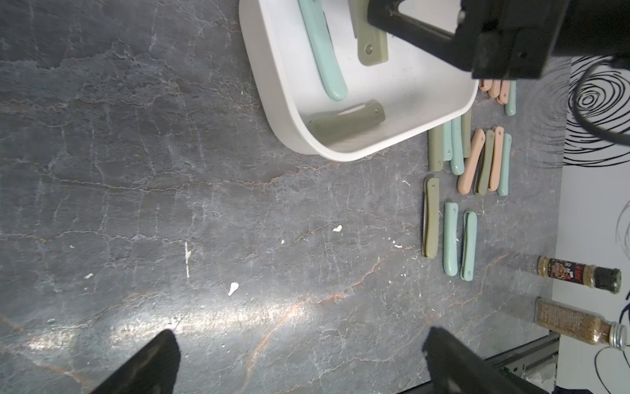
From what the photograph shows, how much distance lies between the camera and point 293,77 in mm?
238

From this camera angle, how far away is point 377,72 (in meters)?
0.296

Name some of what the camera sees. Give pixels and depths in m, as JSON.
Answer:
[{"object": "mint knife", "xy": [320, 43], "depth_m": 0.247}, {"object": "olive-green folded fruit knife", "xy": [372, 39], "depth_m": 0.191}]

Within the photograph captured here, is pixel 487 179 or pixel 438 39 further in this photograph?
pixel 487 179

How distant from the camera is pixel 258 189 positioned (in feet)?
0.739

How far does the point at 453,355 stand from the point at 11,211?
22.7 centimetres

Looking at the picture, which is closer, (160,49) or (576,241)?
(160,49)

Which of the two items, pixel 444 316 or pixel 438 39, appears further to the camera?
pixel 444 316

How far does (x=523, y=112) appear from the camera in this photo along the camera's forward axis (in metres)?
0.509

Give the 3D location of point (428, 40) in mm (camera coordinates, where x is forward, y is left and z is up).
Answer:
(161, -68, 88)

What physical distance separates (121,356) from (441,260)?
372 mm

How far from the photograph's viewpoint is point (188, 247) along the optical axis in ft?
0.643

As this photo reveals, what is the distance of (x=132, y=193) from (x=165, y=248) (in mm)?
43

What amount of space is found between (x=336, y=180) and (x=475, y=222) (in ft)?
0.859

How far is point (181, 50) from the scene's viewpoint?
0.612 ft

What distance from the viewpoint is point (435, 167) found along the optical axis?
0.351 meters

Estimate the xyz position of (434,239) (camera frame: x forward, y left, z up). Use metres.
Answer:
(0.353, -0.153, -0.052)

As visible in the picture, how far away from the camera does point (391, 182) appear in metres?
0.317
